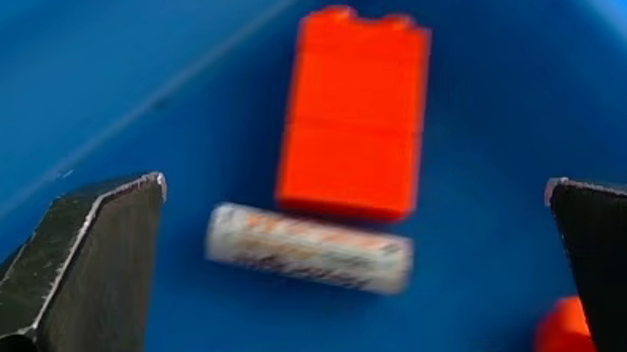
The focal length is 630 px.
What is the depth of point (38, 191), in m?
0.175
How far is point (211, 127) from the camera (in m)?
0.185
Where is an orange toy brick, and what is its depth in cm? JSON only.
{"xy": [356, 114], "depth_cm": 16.9}
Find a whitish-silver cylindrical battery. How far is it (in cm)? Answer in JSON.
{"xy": [246, 237], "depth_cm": 16.4}
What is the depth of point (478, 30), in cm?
19.7
